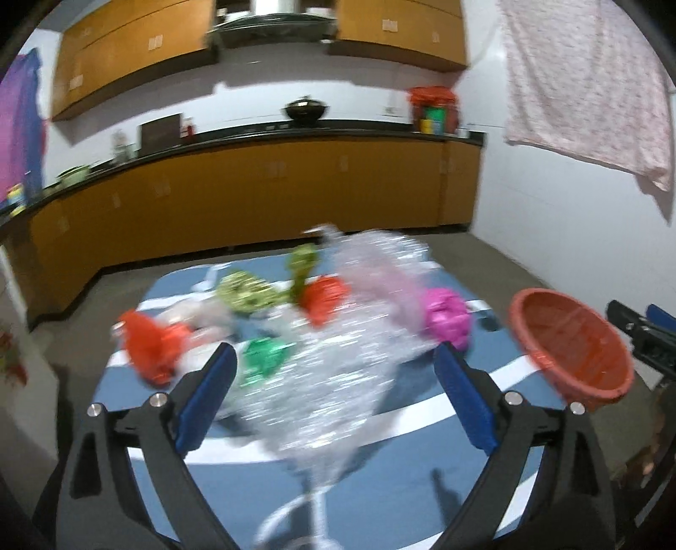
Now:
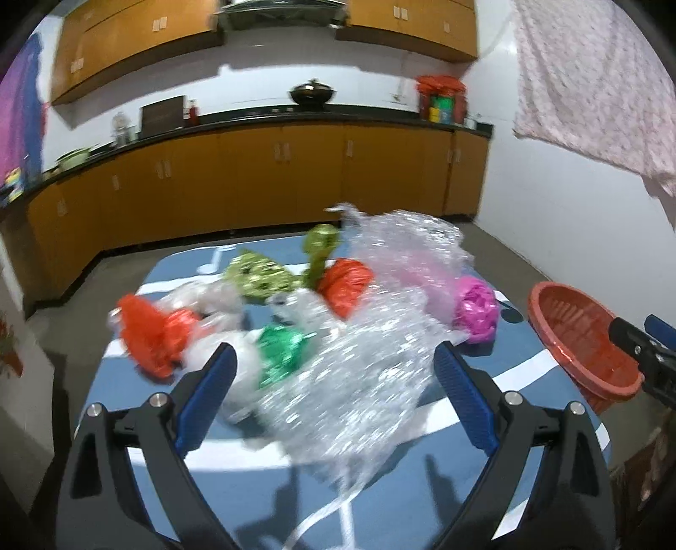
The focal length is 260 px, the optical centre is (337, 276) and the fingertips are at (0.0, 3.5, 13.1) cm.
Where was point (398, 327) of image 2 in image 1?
[363, 337]
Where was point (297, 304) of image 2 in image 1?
[280, 318]
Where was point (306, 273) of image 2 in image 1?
[291, 289]
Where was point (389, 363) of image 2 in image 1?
[354, 369]
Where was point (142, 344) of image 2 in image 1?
[142, 355]
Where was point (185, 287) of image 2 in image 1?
[180, 304]
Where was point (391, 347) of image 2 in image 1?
[356, 355]
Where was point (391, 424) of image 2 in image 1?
[355, 421]
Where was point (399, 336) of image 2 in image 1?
[363, 345]
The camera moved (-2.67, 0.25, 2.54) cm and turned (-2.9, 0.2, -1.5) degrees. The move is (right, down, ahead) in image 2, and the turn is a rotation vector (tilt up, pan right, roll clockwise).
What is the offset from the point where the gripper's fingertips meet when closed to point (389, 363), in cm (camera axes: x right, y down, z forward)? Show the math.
Same point in image 1: (354, 369)
Lens distortion: too large to triangulate
Depth by eye ≈ 17.1 cm
Right of the camera ≈ 3.6 cm
Down from the camera ≈ 6.1 cm
From the fingertips = (right, down, depth) − fingertips = (3.6, 6.1, 17.1) − (0.0, 3.5, 13.1) = (3.6, 2.6, 4.0) cm
Would the fingertips close on that exact spot? no
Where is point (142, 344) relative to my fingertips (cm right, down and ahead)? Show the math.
Same point in image 1: (142, 355)
Lens distortion: too large to triangulate
Depth by eye ≈ 19.3 cm
Right of the camera ≈ -18.9 cm
Down from the camera ≈ 6.6 cm
From the fingertips = (right, down, depth) − fingertips = (-18.9, 6.6, 19.3) − (0.0, 3.5, 13.1) = (-18.9, 3.1, 6.2) cm
Would the fingertips close on that exact spot? no
